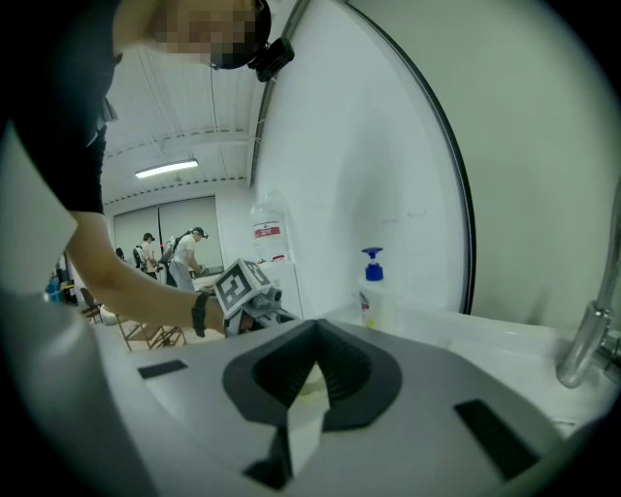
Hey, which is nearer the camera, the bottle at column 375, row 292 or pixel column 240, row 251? The bottle at column 375, row 292 is closer.
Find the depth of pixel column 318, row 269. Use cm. 75.3 centimetres, roughly.
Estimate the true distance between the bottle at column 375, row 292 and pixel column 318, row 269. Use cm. roughly 54.5 centimetres
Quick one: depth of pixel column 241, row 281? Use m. It's 0.194 metres away.
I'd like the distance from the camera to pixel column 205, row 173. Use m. The camera is 3.104 metres from pixel column 205, row 173.
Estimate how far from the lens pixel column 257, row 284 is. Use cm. Depth: 19.7 centimetres.
